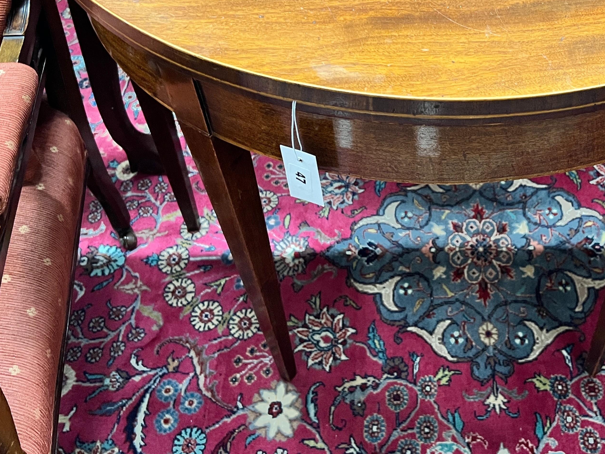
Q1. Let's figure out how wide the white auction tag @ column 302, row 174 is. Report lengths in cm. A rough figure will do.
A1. About 3 centimetres.

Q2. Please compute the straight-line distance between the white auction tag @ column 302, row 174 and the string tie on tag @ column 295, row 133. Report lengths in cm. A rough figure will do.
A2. About 5 centimetres.

